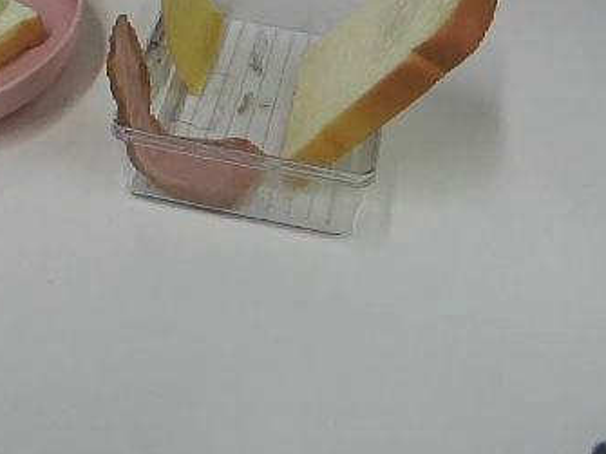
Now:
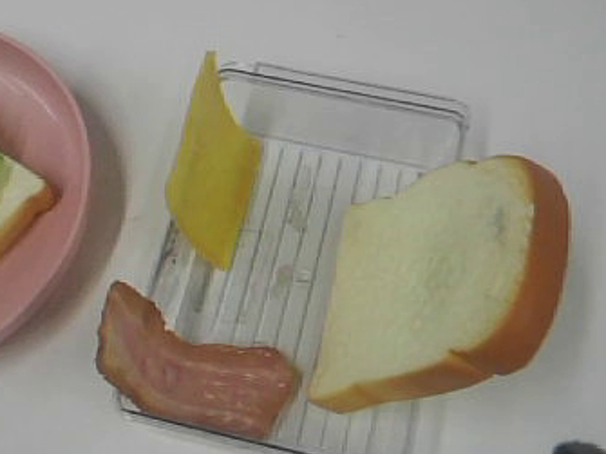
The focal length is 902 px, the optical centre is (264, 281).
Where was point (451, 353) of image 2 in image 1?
[412, 52]
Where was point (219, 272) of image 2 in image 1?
[192, 97]
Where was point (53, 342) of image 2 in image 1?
[39, 136]
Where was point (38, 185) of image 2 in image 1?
[32, 13]
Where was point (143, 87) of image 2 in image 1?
out of view
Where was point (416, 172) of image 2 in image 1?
hidden
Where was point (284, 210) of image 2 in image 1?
[247, 62]
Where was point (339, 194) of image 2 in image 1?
[293, 55]
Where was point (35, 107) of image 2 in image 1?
out of view
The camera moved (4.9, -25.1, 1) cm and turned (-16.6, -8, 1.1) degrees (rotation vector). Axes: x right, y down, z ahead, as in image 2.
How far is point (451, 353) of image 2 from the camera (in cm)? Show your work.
Same point in image 1: (412, 52)
Lens distortion: small
Without the rotation = (412, 52) rotated by (16.6, 8, -1.1) degrees = (567, -278)
Disparity in y = -278 - 353 = -631 px
Pixels from centre = -278 - 281 = -559 px
Depth = (focal length * move down - pixels from centre * move ahead) / disparity = (902 * (-25.1) - (-559) * 1) / (-631) = (-22640.2 - (-559)) / (-631) = -22081.2 / (-631) = 35.0 cm
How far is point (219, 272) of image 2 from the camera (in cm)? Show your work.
Same point in image 1: (192, 97)
Lens distortion: small
Without the rotation = (192, 97) rotated by (16.6, 8, -1.1) degrees = (311, -201)
Disparity in y = -201 - 272 = -473 px
Pixels from centre = -201 - 281 = -482 px
Depth = (focal length * move down - pixels from centre * move ahead) / disparity = (902 * (-25.1) - (-482) * 1) / (-473) = (-22640.2 - (-482)) / (-473) = -22158.2 / (-473) = 46.8 cm
